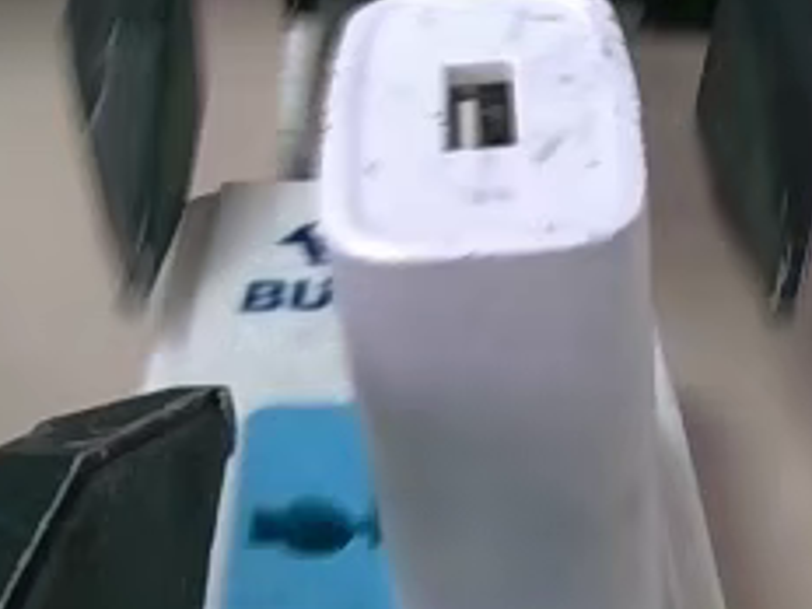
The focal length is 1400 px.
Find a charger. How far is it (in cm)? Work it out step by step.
Position in the image: (484, 299)
Endpoints: (344, 345), (651, 327)
Size in pixels = sqrt((651 - 344)**2 + (345 - 327)**2) = 308 px
True size ~ 2.3 cm
Distance = focal length * true size / size in pixels = 1400 * 2.3 / 308 = 10.5 cm
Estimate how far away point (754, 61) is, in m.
0.191
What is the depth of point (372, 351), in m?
0.103
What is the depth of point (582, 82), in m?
0.114
